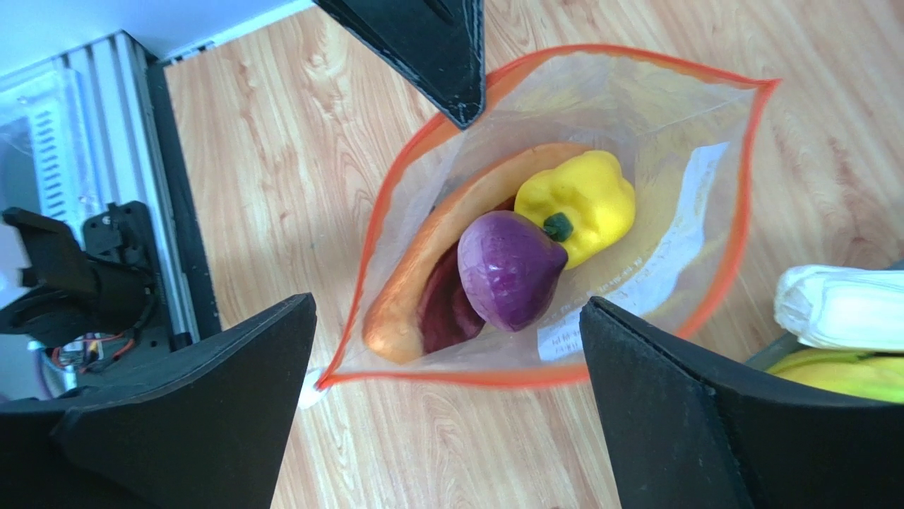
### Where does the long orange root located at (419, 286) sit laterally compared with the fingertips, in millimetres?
17 millimetres left

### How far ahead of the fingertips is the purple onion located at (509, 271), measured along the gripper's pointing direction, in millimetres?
77 millimetres

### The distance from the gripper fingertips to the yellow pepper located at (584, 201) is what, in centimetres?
17.8 centimetres

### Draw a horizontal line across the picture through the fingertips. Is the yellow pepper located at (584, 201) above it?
yes

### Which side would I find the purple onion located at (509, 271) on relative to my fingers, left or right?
right

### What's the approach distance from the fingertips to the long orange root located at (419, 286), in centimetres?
9.1 centimetres

